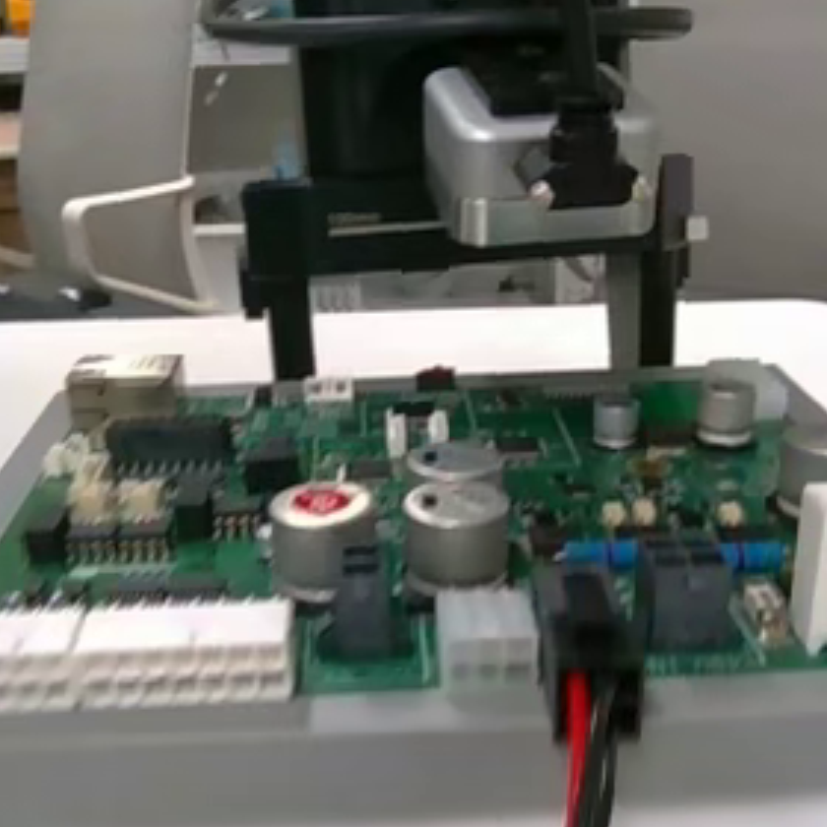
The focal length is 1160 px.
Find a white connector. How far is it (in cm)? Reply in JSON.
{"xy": [477, 639], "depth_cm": 17.2}
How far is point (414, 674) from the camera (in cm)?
18.0
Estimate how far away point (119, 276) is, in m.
1.681
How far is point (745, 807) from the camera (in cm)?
18.0
